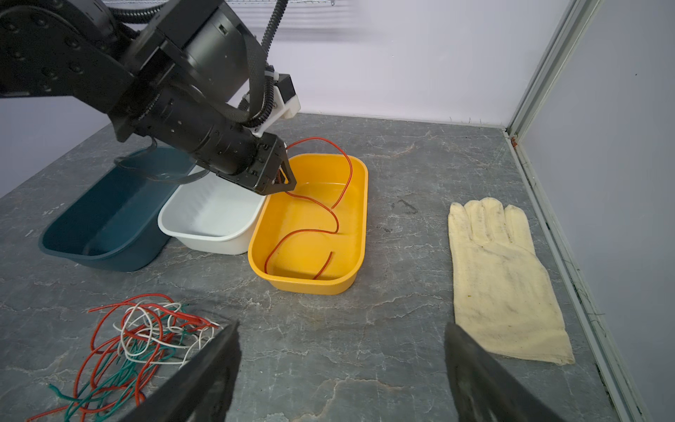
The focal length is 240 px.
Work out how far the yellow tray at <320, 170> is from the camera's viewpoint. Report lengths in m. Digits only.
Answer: 0.475
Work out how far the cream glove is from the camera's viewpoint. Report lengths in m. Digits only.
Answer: 0.322
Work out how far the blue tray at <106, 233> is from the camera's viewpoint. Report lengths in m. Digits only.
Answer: 0.440
